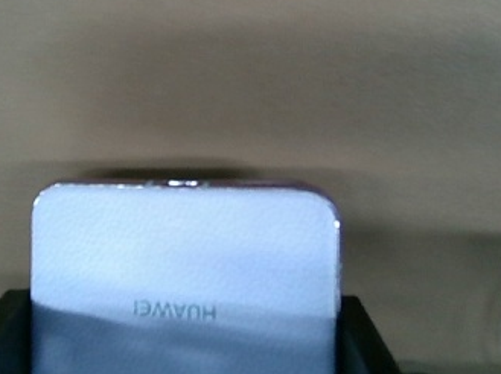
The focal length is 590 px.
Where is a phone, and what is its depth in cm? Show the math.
Pixel: (185, 295)
Edge pixels: (32, 321), (335, 321)
Size in pixels = 335 − 32 = 303 px
True size ≈ 7.1 cm
Depth = focal length × true size ÷ size in pixels = 590 × 7.1 ÷ 303 = 13.8 cm
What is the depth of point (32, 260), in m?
0.140
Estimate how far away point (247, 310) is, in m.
0.132
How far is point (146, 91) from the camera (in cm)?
16.3
